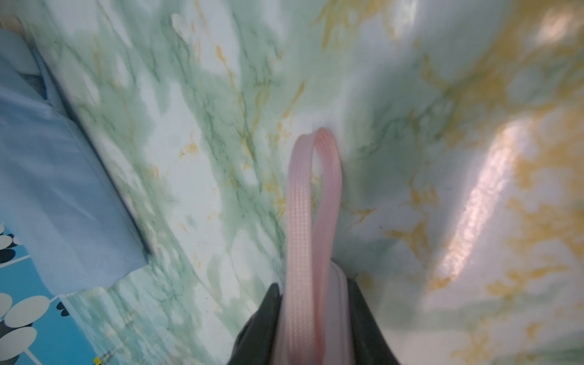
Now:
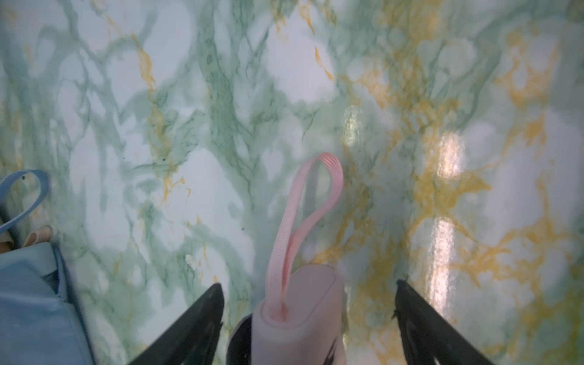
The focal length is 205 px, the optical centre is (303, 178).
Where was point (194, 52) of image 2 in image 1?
out of view
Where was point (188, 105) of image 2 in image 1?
out of view
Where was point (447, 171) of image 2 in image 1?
out of view
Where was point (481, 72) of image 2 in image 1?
out of view
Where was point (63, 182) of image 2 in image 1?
out of view
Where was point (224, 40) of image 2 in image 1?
out of view
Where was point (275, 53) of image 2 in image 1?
out of view
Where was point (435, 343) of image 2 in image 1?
on the gripper
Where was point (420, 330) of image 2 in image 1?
on the gripper
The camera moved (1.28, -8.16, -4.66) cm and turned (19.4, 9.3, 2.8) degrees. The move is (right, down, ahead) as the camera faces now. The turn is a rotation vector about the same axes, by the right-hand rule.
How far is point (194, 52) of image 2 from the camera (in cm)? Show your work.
In image 1: out of view, so can't triangulate
Estimated depth ≈ 13.1 cm
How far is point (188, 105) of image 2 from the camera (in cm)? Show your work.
In image 1: out of view, so can't triangulate
Estimated depth ≈ 13.5 cm
